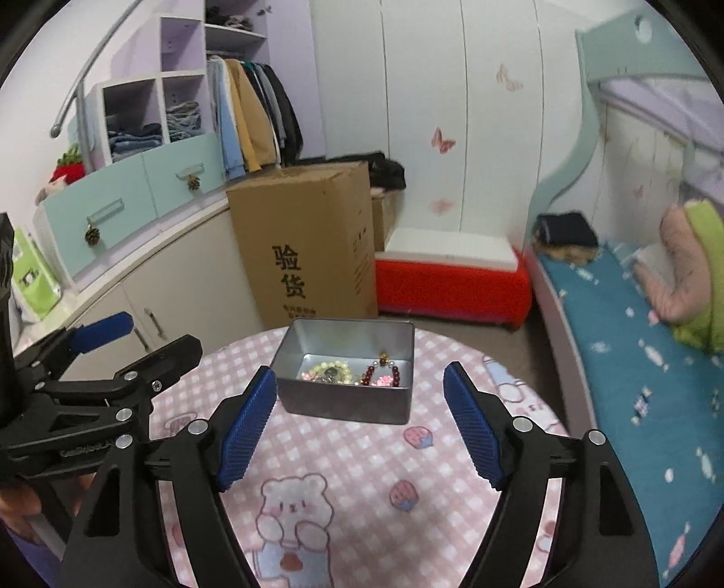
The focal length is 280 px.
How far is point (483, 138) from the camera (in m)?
1.13
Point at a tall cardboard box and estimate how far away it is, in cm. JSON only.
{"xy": [308, 244], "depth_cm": 91.6}
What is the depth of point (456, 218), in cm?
143.5
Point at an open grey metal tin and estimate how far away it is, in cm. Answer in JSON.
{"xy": [344, 400], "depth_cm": 26.4}
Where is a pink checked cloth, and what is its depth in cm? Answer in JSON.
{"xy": [362, 466], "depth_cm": 24.3}
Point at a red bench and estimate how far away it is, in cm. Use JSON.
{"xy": [452, 285], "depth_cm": 126.1}
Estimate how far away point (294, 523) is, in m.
0.19
